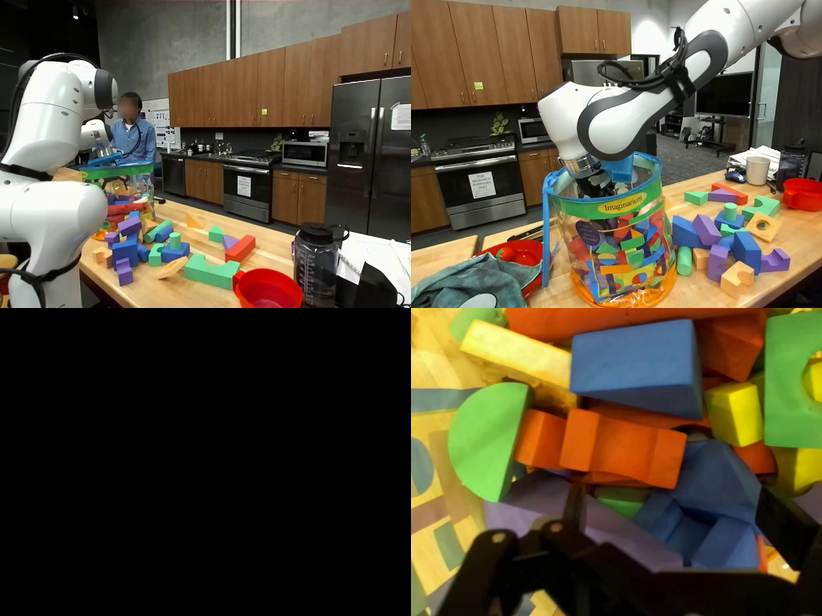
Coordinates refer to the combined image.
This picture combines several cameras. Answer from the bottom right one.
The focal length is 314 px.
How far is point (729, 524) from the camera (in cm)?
18.9
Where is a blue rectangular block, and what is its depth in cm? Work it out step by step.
Position in the image: (636, 362)
Opposite edges: (632, 326), (637, 407)
Size in pixels = sqrt((637 - 632)**2 + (407 - 326)**2) = 81 px
Actual size ~ 4.8 cm
Distance = focal length * actual size / size in pixels = 314 * 4.8 / 81 = 18.6 cm
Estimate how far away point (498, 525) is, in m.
0.23
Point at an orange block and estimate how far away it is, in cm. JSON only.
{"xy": [624, 449], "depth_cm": 20.5}
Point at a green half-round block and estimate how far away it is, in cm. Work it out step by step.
Position in the image: (485, 441)
Opposite edges: (473, 492), (496, 384)
Size in pixels = sqrt((496 - 473)**2 + (492 - 384)**2) = 110 px
Actual size ~ 7.1 cm
Distance = focal length * actual size / size in pixels = 314 * 7.1 / 110 = 20.3 cm
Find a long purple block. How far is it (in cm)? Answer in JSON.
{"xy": [620, 525], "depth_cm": 20.5}
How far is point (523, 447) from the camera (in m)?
0.21
